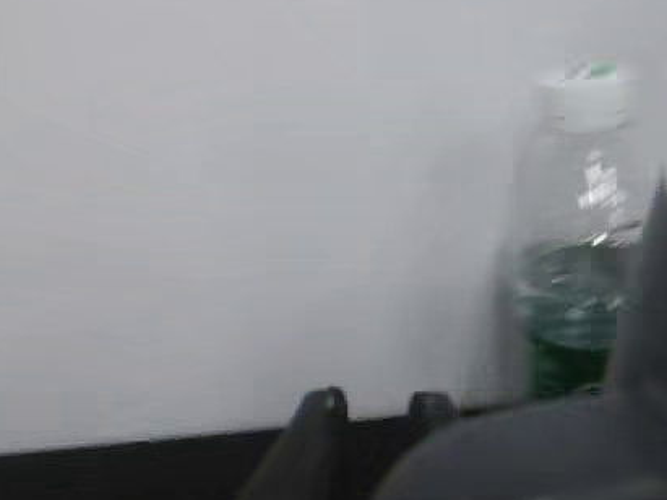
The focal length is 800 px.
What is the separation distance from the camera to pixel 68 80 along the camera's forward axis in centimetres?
35.2

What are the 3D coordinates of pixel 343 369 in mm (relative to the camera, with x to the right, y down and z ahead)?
(5, 58, 390)

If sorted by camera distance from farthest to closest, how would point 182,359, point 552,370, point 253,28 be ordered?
point 182,359
point 253,28
point 552,370

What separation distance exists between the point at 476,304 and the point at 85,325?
18.8cm

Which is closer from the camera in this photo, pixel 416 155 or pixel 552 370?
pixel 552 370

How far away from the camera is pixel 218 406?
15.81 inches

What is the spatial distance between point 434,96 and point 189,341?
0.165m

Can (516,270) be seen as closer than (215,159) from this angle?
Yes

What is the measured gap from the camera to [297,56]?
1.126 feet

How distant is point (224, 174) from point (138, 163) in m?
0.039

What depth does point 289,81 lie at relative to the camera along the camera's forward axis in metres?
0.347

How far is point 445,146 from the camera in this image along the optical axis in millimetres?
352

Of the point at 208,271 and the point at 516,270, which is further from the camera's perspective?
the point at 208,271

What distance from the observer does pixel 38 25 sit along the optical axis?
0.346 metres

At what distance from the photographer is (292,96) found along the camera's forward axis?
349mm

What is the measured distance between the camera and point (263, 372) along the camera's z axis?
15.50 inches

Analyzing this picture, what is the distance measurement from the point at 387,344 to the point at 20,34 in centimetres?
21.5

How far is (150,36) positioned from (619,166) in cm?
20.1

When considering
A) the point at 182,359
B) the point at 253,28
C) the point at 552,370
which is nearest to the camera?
the point at 552,370

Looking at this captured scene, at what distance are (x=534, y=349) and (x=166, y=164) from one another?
180 mm

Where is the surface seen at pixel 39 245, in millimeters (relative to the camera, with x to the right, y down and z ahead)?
(-137, -2, 378)

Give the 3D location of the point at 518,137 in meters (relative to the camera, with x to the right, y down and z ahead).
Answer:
(0.082, -0.050, 0.349)

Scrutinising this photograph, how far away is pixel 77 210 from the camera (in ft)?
1.218
